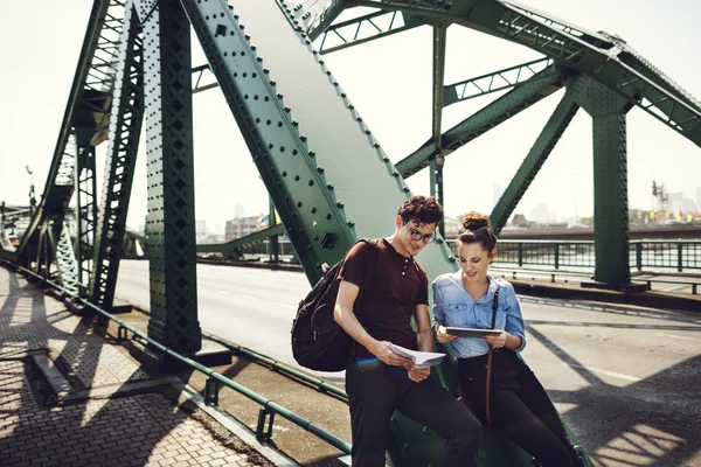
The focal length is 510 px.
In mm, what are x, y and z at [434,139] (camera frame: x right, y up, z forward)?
(2656, 2990, 16094)

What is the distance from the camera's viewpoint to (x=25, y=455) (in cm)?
405

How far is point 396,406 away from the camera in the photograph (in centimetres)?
236

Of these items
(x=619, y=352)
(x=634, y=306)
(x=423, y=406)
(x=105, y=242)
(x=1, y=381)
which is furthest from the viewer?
(x=634, y=306)

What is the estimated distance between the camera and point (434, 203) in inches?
100.0

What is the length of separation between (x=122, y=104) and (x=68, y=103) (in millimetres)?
6150

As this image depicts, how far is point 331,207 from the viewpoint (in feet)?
9.55

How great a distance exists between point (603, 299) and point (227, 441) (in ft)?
36.5

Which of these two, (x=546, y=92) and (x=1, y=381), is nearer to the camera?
(x=1, y=381)

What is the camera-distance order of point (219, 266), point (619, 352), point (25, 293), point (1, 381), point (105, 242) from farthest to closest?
point (219, 266)
point (25, 293)
point (105, 242)
point (619, 352)
point (1, 381)

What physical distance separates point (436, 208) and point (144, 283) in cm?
2229

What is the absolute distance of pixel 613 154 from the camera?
1273 centimetres

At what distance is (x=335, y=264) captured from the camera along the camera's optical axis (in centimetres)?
274

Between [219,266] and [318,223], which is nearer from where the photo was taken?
[318,223]

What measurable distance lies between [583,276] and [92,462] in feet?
49.0

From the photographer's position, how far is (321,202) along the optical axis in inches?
117

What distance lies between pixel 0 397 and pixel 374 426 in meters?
5.31

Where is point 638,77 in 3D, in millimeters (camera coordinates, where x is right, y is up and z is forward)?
(5947, 3221, 10453)

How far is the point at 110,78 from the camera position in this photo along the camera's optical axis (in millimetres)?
11391

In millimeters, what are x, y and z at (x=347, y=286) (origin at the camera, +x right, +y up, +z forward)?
(-13, -245, 2336)

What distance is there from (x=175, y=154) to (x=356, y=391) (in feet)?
15.6

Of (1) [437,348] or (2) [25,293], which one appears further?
(2) [25,293]

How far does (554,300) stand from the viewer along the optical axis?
1338 cm
